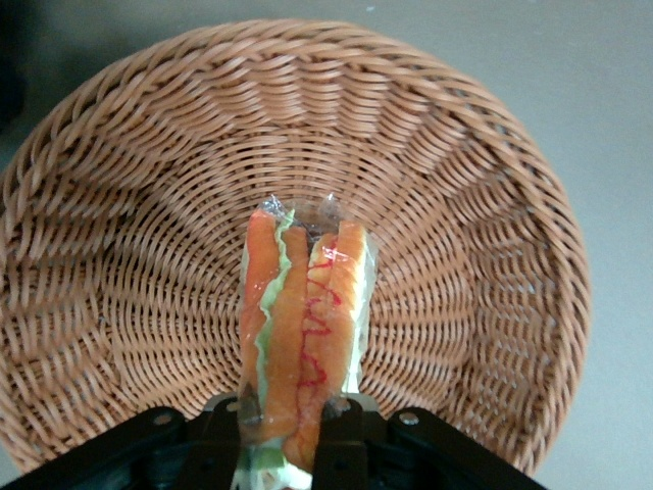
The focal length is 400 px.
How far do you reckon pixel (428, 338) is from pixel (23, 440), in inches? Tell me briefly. A straight line from pixel (428, 338) to pixel (23, 440) would be 8.4 inches long.
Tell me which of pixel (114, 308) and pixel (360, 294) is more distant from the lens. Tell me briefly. From the camera's viewpoint, the farther of pixel (114, 308) and pixel (360, 294) is pixel (114, 308).
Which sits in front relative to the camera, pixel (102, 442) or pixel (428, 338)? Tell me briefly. Comparing how far pixel (102, 442) and pixel (428, 338) are from the camera, the nearer is pixel (102, 442).
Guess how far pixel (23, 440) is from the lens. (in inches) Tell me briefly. The z-distance from the camera to pixel (23, 440) is 7.6 inches.
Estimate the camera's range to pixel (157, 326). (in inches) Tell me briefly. The z-distance from the camera to pixel (157, 326) is 8.8 inches.
